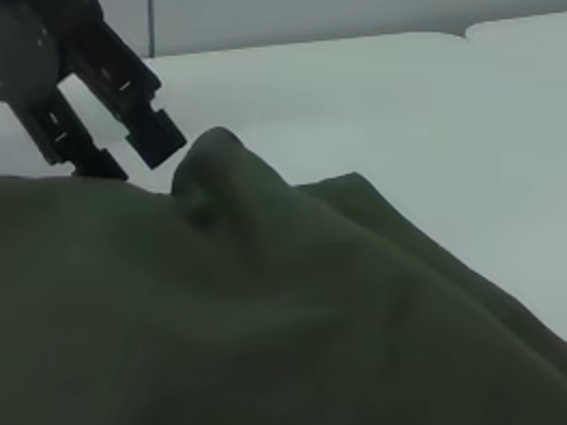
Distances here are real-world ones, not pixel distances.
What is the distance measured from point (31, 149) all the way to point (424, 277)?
0.252 metres

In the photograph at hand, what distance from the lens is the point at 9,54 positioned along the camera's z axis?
564mm

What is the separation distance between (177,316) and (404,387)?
3.55 inches

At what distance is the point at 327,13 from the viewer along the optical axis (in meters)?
0.868

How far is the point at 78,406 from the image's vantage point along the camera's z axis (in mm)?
433

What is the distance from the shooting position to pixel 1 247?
0.530m

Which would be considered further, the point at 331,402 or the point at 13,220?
the point at 13,220

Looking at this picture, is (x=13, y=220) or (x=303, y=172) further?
(x=303, y=172)

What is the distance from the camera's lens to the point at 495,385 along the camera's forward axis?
1.448ft

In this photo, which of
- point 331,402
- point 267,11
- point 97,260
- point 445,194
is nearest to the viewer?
point 331,402

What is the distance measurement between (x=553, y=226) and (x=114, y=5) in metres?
0.351

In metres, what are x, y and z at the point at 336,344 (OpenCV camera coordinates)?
(0.019, 0.047, 0.467)

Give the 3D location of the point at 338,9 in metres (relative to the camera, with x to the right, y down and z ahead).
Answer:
(0.037, -0.137, 0.870)

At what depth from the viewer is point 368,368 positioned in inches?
17.84

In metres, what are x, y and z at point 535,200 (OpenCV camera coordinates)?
(0.118, -0.006, 0.608)

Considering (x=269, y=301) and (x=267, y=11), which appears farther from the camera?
(x=267, y=11)

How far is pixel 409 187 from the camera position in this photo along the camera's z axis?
2.045 ft

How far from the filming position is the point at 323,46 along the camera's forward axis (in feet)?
2.780

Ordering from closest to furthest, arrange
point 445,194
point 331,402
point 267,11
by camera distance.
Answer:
point 331,402, point 445,194, point 267,11

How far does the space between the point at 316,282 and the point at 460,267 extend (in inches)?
2.39

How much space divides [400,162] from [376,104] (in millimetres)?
93

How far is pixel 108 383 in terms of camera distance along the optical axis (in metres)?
0.445

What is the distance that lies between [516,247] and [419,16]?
36.9cm
